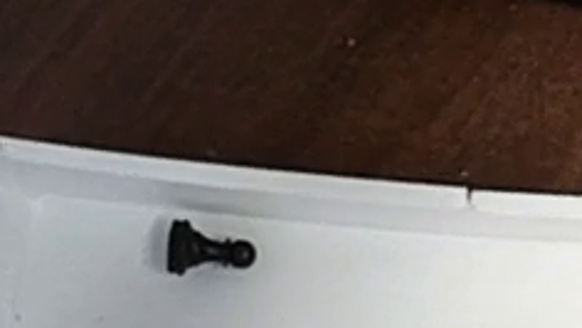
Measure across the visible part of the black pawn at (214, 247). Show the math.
True size ≈ 2.4 cm
Edges: (168, 247), (252, 247)
Size in pixels = 252 − 168 = 84 px
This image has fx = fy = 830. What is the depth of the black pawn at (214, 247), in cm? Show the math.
Distance = focal length × true size / size in pixels = 830 × 2.4 / 84 = 23.7 cm
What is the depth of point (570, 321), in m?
0.214
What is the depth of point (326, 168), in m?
0.242
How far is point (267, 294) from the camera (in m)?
0.227
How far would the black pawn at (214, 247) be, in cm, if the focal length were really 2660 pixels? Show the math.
Distance = focal length × true size / size in pixels = 2660 × 2.4 / 84 = 76.0 cm
